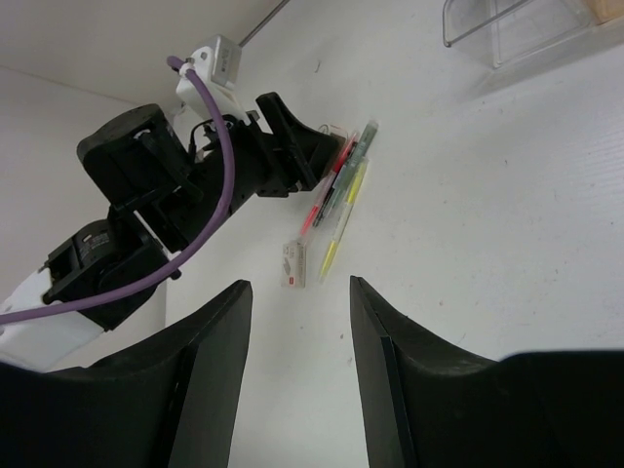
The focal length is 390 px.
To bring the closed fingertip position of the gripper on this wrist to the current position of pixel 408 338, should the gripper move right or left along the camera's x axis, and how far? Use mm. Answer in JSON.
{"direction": "right", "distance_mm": 26}

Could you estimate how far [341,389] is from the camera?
1.374 feet

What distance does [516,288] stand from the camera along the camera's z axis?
0.294m

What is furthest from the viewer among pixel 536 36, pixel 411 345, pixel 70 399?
pixel 536 36

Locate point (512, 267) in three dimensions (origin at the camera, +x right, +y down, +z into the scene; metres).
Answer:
(0.154, 0.024, 0.297)

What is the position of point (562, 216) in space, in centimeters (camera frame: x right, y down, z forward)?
(17.8, -1.4, 27.5)

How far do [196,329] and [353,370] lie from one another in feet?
1.130

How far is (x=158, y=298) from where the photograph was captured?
2.804ft

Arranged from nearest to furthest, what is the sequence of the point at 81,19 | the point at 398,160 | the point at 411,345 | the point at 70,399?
the point at 70,399, the point at 411,345, the point at 398,160, the point at 81,19

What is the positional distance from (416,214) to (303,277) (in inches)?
6.92

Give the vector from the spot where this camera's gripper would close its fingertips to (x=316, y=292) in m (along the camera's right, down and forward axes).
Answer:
(0.008, 0.048, 0.316)

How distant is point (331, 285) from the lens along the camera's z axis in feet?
1.471

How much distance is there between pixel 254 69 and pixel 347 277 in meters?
0.407

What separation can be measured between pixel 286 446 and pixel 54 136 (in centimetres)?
75.4

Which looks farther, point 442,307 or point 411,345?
point 442,307

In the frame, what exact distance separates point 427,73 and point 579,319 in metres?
0.254

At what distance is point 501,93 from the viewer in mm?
316

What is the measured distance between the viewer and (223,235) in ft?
2.159

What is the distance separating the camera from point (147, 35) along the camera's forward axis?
2.246ft

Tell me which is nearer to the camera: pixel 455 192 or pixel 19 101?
pixel 455 192

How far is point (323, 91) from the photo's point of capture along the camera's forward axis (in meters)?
0.493

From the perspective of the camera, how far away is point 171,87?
0.843 m

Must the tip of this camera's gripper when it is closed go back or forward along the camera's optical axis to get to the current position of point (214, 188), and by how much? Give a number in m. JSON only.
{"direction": "forward", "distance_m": 0.178}

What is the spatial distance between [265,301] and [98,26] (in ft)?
1.840

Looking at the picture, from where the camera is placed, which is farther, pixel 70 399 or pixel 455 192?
pixel 455 192

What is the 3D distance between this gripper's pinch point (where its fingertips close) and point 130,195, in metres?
0.192

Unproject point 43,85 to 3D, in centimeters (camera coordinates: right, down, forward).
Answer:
(-56.5, -31.6, 79.5)
